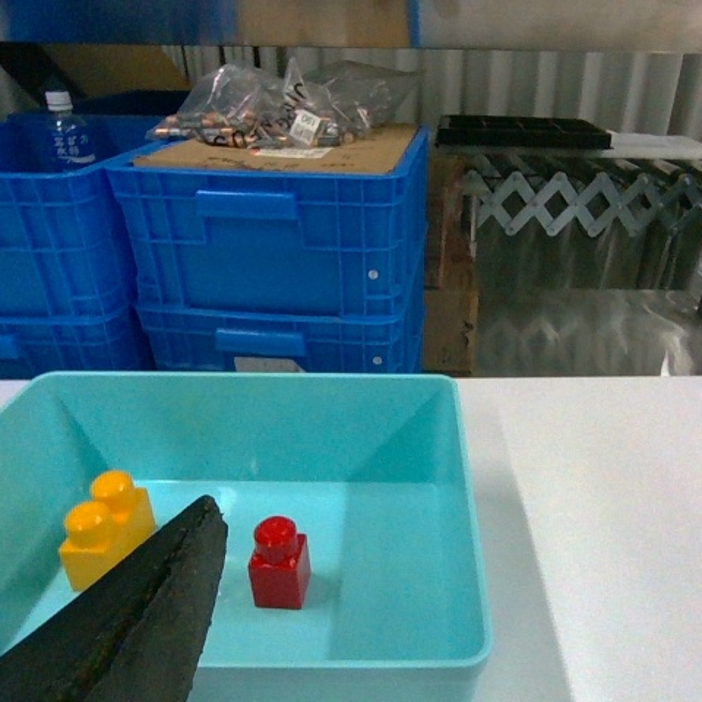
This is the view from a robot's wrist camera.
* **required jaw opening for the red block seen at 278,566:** 3.7 cm
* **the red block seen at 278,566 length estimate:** 5.9 cm
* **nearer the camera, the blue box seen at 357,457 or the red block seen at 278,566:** the red block
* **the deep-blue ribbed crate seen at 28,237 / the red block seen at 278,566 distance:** 46.9 cm
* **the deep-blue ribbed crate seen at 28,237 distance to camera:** 59.9 cm
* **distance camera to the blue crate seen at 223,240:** 62.7 cm
